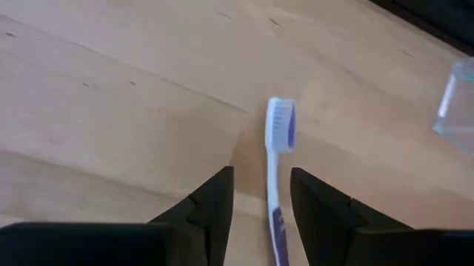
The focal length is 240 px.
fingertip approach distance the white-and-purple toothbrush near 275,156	4cm
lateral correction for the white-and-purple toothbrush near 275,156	Right
